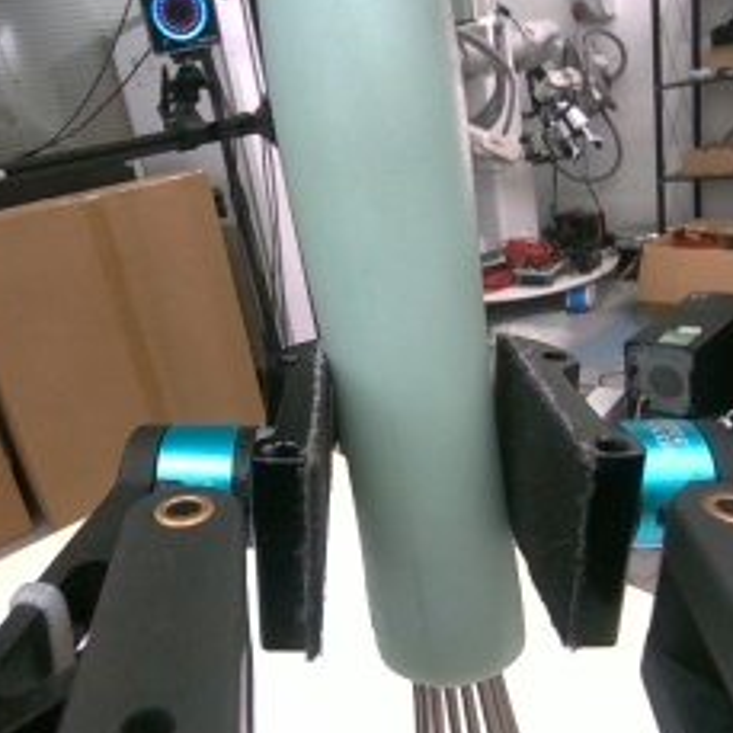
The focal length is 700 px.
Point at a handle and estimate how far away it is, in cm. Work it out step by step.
Position in the image: (385, 228)
Edges: (321, 341), (483, 321)
Size in pixels = sqrt((483 - 321)^2 + (341 - 321)^2) = 163 px
Physical size ≈ 2.2 cm
Depth = focal length * physical size / size in pixels = 700 * 2.2 / 163 = 9.4 cm
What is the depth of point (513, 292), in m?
3.093
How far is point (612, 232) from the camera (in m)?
3.570
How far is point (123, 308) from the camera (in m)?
2.142
